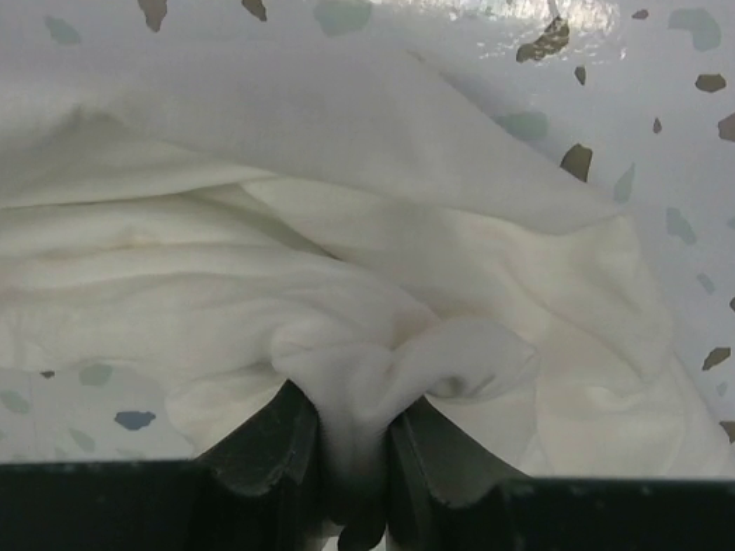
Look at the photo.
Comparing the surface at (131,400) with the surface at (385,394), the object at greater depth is the surface at (131,400).
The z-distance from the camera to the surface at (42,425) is 0.255 m.
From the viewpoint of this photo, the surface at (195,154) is 0.191 m away.
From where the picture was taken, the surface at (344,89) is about 0.199 m away.
